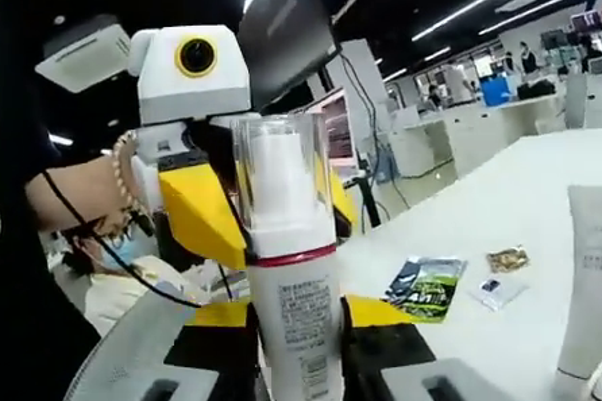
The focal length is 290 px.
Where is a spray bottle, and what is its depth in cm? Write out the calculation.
Pixel: (311, 371)
Endpoints: (247, 269), (332, 261)
Size in the image = √((332 - 247)² + (269 - 261)²) = 85 px
Actual size ≈ 2.6 cm
Depth = focal length × actual size / size in the image = 290 × 2.6 / 85 = 8.9 cm
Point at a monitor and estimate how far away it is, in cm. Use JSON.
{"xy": [286, 41], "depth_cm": 74.1}
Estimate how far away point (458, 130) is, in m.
2.639
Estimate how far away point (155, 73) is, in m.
0.152
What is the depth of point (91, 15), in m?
1.771
